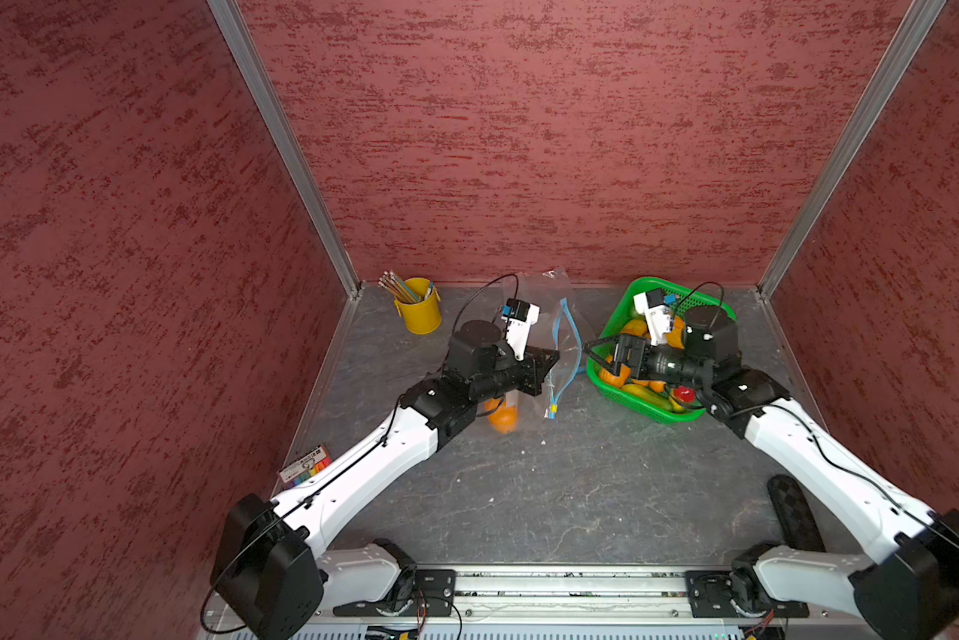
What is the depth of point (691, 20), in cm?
75.9
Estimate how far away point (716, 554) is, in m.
0.802
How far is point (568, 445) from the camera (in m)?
0.934
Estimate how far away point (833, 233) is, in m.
0.998
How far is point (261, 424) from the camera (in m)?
0.871
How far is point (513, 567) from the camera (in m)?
0.788
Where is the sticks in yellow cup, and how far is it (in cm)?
(388, 279), 99.8 cm
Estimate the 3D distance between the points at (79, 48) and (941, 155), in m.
1.247
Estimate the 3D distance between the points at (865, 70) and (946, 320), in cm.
49.9
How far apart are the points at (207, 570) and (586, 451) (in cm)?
70.5
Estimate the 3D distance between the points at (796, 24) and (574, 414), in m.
0.851
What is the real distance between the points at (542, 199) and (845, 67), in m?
0.645
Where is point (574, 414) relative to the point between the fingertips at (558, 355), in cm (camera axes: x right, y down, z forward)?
4.5, 14.8, 22.0
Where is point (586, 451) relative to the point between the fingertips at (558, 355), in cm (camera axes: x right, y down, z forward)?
6.7, 21.6, 16.8
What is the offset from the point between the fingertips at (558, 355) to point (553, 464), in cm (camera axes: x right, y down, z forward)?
-0.5, 23.9, 14.9
